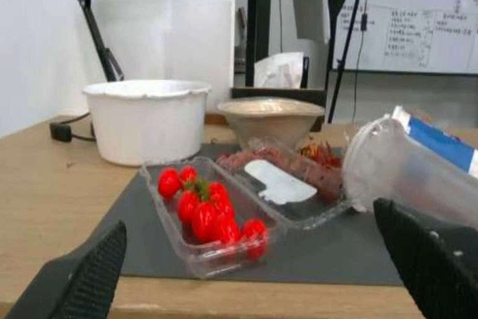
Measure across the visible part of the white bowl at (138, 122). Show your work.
True size: about 17.7 cm
Opposite edges: (93, 122), (203, 122)
Apparent size = 203 - 93 = 110 px
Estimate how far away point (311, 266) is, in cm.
26.7
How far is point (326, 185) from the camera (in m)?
0.34
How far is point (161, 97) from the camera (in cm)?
44.1
